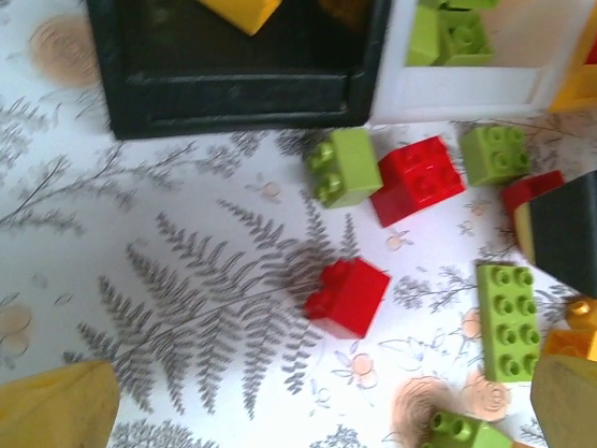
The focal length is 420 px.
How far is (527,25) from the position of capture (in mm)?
231

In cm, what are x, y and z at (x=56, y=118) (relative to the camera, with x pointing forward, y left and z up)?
(19.8, 11.3, 4.9)

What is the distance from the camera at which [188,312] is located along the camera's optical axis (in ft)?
0.63

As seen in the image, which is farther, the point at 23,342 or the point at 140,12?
the point at 140,12

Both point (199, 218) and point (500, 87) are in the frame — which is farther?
point (500, 87)

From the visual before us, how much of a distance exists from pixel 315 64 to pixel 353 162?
0.07 metres

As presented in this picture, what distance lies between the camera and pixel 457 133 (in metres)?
0.26

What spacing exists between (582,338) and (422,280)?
3.64 inches

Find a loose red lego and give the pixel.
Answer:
(347,297)

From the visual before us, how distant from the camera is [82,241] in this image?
7.40 inches

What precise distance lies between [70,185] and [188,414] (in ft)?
0.38

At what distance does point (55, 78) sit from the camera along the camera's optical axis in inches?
7.97

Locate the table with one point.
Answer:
(130, 245)

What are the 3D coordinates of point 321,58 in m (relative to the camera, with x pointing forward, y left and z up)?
(0.226, -0.013, 0.090)

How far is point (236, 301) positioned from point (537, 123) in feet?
0.79

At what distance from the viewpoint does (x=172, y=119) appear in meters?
0.18

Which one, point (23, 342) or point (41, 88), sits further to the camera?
point (41, 88)

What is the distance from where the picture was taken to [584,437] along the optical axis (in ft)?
0.24

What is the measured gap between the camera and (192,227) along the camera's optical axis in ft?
0.67
